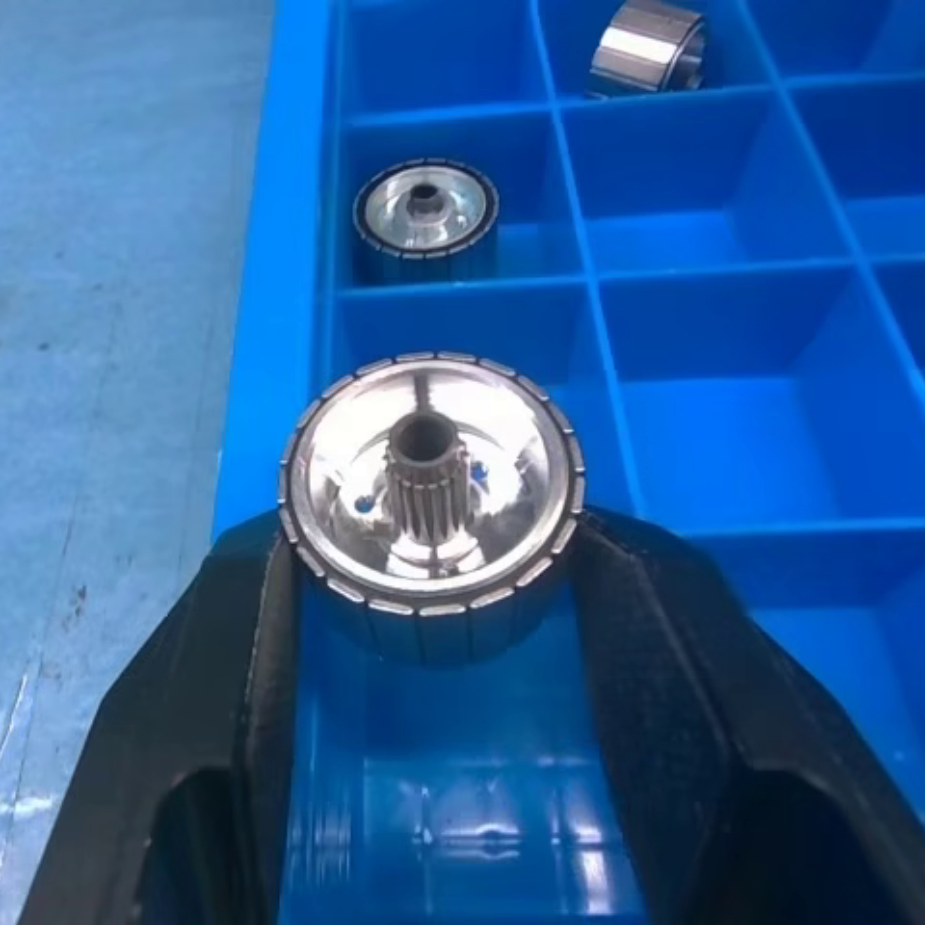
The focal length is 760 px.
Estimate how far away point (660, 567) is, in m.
0.076
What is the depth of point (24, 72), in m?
0.317
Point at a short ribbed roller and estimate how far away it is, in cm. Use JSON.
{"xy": [426, 457], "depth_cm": 9.8}
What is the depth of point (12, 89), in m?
0.311
